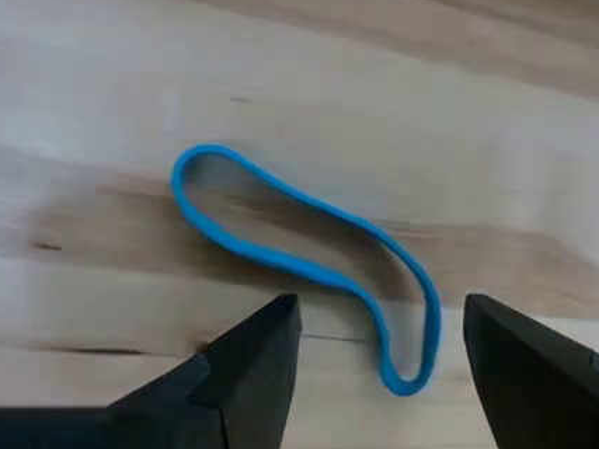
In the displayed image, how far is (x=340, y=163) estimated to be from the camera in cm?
10.3

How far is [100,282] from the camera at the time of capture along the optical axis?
103mm

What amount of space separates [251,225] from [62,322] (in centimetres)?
4.7

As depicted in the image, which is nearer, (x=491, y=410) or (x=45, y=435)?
(x=45, y=435)

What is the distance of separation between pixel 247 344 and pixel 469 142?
0.226ft

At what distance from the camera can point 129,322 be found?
4.19 inches

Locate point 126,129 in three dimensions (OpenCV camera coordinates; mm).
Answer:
(-35, -19, 97)

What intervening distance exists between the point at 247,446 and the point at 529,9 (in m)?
0.11

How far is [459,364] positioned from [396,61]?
8.0 cm

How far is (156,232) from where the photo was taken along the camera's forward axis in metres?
0.10

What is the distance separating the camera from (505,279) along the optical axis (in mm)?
115

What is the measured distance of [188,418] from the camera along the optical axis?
0.05 m

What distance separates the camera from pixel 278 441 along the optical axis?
0.09 meters

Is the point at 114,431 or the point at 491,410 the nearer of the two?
the point at 114,431

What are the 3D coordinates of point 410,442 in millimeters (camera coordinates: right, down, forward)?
(31, 62, 124)

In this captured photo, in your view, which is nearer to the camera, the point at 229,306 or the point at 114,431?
the point at 114,431

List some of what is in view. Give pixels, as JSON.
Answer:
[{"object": "blue rubber band", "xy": [340, 220]}]

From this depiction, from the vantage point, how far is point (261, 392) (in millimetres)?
74
